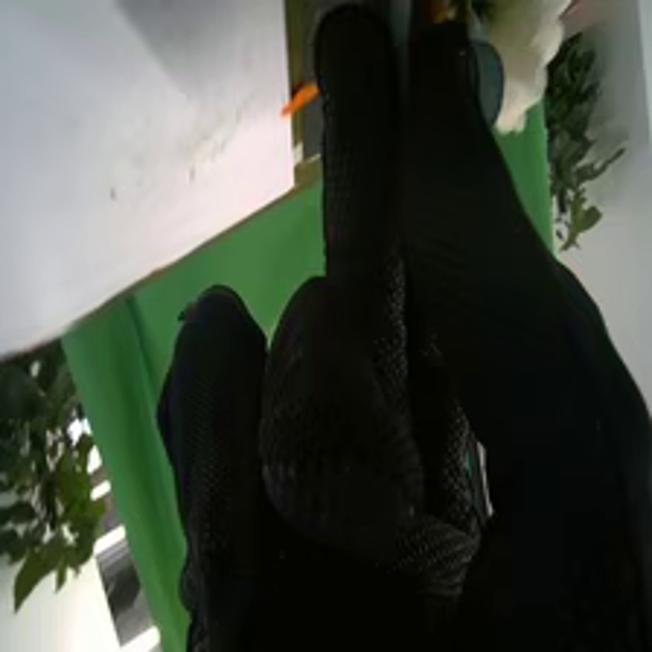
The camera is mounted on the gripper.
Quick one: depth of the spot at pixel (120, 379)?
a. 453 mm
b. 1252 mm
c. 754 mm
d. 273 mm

b

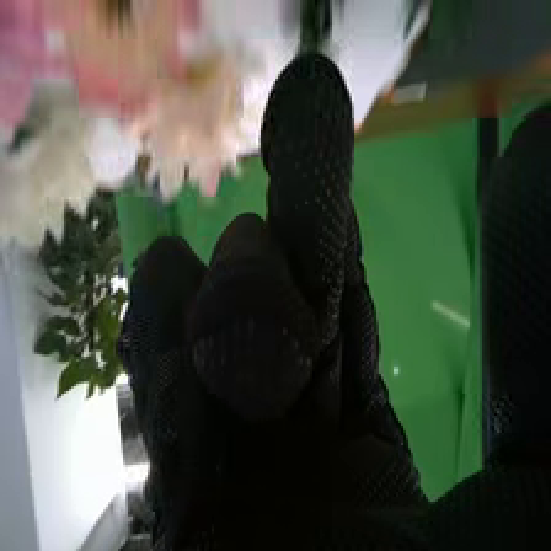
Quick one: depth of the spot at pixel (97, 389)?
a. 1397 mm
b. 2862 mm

b

